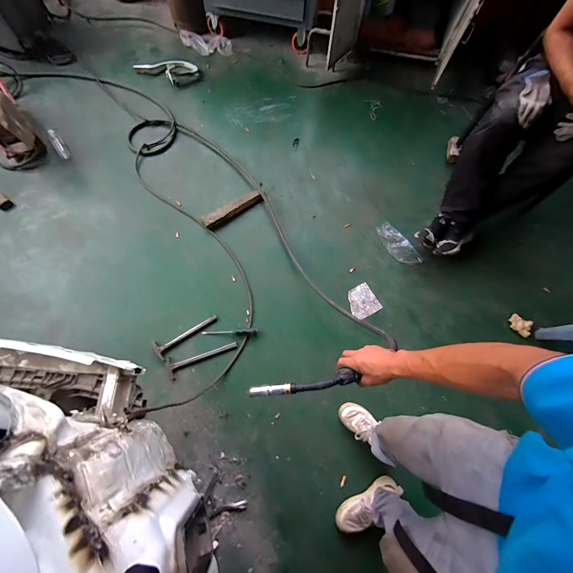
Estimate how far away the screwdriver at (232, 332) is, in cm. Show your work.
Edges: (201, 332), (258, 331)
Actual size across the view ≈ 26.0 cm
Size in pixels = √((258 - 201)² + (332 - 331)²) = 57 px
Focal length ≈ 280 px
Distance = focal length · actual size / size in pixels = 280 · 26.0 / 57 = 127.7 cm
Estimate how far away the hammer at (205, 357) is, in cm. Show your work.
Edges: (169, 375), (236, 342)
Actual size across the view ≈ 33.8 cm
Size in pixels = √((236 - 169)² + (375 - 342)²) = 75 px
Distance = focal length · actual size / size in pixels = 280 · 33.8 / 75 = 126.2 cm
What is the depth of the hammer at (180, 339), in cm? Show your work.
Edges: (153, 349), (217, 319)
Actual size across the view ≈ 32.8 cm
Size in pixels = √((217 - 153)² + (349 - 319)²) = 71 px
Distance = focal length · actual size / size in pixels = 280 · 32.8 / 71 = 129.4 cm
